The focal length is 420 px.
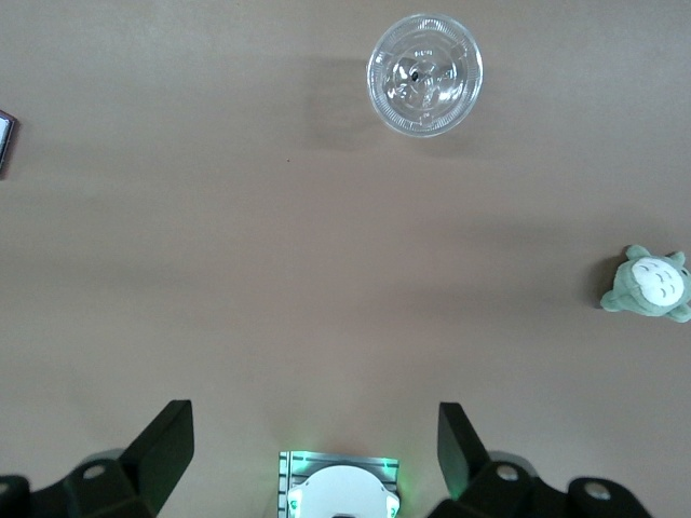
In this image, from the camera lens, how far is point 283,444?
0.67 metres

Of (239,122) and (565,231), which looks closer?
(239,122)

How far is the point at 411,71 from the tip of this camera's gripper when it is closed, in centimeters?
31.1

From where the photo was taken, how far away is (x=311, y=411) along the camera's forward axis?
0.65m

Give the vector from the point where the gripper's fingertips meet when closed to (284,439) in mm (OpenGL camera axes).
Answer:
(-92, -229, -507)

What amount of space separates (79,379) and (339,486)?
0.43 meters

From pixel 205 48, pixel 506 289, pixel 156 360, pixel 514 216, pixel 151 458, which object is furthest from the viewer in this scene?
pixel 156 360

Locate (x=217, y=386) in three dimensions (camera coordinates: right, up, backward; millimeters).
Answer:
(-200, -193, -637)

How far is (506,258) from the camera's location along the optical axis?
0.56 meters

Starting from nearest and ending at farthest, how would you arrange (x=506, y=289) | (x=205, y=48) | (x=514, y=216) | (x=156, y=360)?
(x=205, y=48) → (x=514, y=216) → (x=506, y=289) → (x=156, y=360)

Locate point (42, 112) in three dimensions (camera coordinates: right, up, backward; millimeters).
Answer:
(-371, 180, -502)

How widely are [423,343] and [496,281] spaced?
0.14 m

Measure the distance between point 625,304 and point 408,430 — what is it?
360 mm

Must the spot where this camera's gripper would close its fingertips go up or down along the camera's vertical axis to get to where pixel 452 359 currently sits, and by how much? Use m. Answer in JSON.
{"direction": "down", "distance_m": 0.086}

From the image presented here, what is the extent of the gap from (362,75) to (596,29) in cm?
26.6

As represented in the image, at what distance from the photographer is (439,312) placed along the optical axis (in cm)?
58.8

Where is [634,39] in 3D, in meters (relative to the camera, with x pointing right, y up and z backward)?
(0.322, 0.249, -0.466)

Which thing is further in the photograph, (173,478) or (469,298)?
(469,298)

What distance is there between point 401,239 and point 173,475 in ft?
1.47

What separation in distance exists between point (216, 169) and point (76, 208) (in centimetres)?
19.8

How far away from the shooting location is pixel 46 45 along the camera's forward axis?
1.568 feet

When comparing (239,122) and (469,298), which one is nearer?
(239,122)

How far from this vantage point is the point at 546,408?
0.64 m

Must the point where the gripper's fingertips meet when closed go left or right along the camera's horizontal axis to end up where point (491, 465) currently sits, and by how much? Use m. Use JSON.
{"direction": "right", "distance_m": 0.048}

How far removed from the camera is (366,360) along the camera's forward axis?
2.022 ft

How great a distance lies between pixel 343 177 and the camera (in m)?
0.52

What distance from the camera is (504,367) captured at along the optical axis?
617 mm
